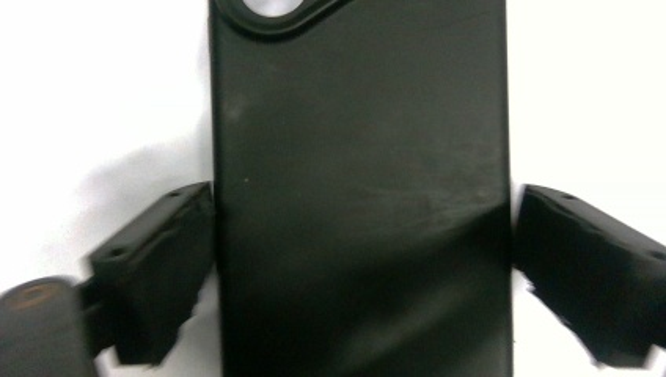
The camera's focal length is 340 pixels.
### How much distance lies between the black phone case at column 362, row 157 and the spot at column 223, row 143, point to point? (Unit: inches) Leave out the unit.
1.3

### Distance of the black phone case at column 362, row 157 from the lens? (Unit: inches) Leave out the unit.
3.2

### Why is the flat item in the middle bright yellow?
It's not yellow; it's black.

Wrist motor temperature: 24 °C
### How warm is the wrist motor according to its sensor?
The wrist motor is at 24 °C.

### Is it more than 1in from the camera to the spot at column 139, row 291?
Yes

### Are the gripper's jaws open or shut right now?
The gripper is open, with its fingers apart on either side of the item between them.

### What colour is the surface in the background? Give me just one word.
White

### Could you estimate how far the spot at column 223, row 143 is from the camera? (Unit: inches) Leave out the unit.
3.2

